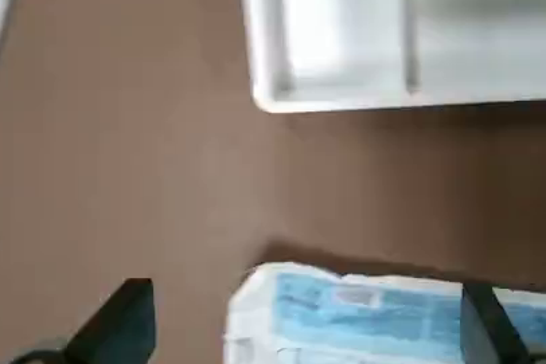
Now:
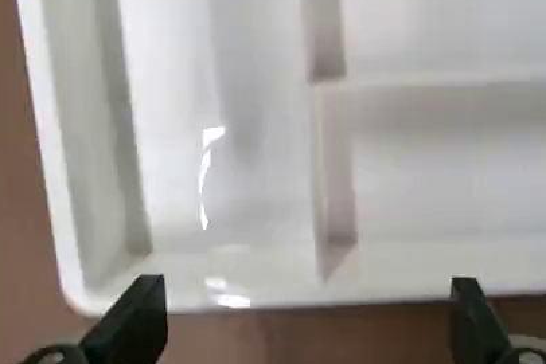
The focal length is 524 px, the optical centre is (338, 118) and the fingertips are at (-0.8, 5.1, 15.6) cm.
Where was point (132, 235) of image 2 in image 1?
[284, 80]
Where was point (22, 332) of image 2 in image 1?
[225, 131]
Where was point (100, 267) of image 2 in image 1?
[274, 91]
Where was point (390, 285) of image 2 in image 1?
[447, 96]
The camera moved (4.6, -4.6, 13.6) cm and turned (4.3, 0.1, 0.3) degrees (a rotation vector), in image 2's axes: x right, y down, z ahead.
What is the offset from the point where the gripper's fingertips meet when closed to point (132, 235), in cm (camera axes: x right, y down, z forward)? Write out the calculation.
Same point in image 1: (284, 80)
Lens distortion: small
Without the rotation = (284, 80) rotated by (-4.3, -0.1, -0.3) degrees = (283, 120)
Disparity in x = 283 - 132 = 151 px
Pixels from centre = 283 - 338 = -55 px
Depth = (focal length · move right - pixels from centre · move ahead) / disparity = (524 · 4.6 - (-55) · 13.6) / 151 = (2410.4 - (-748)) / 151 = 3158.4 / 151 = 20.9 cm
Right of the camera = (x - centre x) · depth / focal length = (132 - 338) · 20.9 / 524 = -8.2 cm
Down from the camera = (y - centre y) · depth / focal length = (235 - 118) · 20.9 / 524 = 4.7 cm
From the fingertips = (right, down, depth) - fingertips = (-8.2, 4.7, 20.9) - (-0.8, 5.1, 15.6) = (-7.4, -0.4, 5.3) cm
Between the fingers? no
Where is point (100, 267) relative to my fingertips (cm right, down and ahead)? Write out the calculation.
Same point in image 1: (274, 91)
Lens distortion: small
Without the rotation = (274, 91) rotated by (-4.3, -0.1, -0.3) degrees = (273, 131)
Disparity in x = 273 - 100 = 173 px
Pixels from centre = 273 - 338 = -65 px
Depth = (focal length · move right - pixels from centre · move ahead) / disparity = (524 · 4.6 - (-65) · 13.6) / 173 = (2410.4 - (-884)) / 173 = 3294.4 / 173 = 19.0 cm
Right of the camera = (x - centre x) · depth / focal length = (100 - 338) · 19.0 / 524 = -8.6 cm
Down from the camera = (y - centre y) · depth / focal length = (267 - 118) · 19.0 / 524 = 5.4 cm
From the fingertips = (right, down, depth) - fingertips = (-8.6, 5.4, 19.0) - (-0.8, 5.1, 15.6) = (-7.8, 0.3, 3.4) cm
Between the fingers? no
